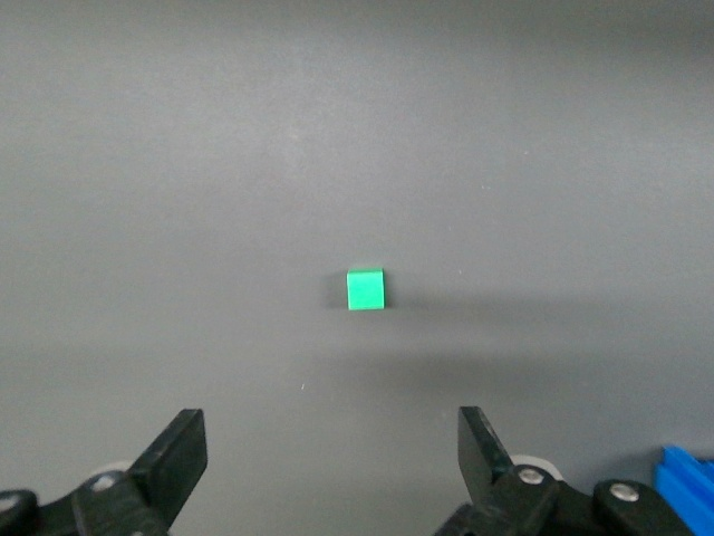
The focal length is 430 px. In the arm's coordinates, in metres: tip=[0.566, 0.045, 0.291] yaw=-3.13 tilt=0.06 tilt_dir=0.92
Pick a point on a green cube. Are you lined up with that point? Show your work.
Green cube: pixel (365, 284)
Spot straight below the gripper: (359, 300)
Offset right in the picture ≈ 0.006 m
Offset up in the picture ≈ 0.016 m
Picture right, in the arm's axes = (cos(yaw), sin(yaw)) = (cos(-3.13), sin(-3.13)) = (-1.000, -0.012)
Picture up, in the arm's axes = (-sin(yaw), cos(yaw)) = (0.012, -1.000)
Move = offset right × picture right + offset up × picture up = 0.006 × (-1.000, -0.012) + 0.016 × (0.012, -1.000) = (-0.006, -0.016) m
Goal = tip + move = (0.566, 0.045) + (-0.006, -0.016) = (0.560, 0.029) m
Distance to move = √((-0.006)² + (-0.016)²) = 0.017 m
Lined up (within 0.02 m)? 0.017 < 0.02, so yes
